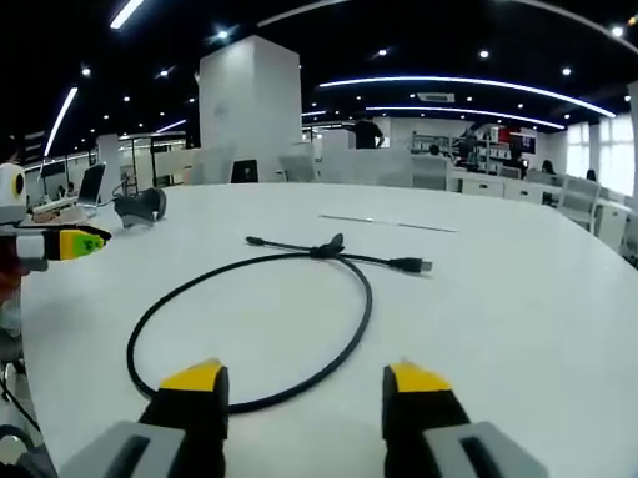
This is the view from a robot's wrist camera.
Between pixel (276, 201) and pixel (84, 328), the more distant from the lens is pixel (276, 201).
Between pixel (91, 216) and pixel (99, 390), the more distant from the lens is pixel (91, 216).
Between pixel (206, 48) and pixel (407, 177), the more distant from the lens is pixel (206, 48).
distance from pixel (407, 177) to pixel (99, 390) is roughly 126.9 centimetres
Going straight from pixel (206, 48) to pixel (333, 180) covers 320.5 centimetres.
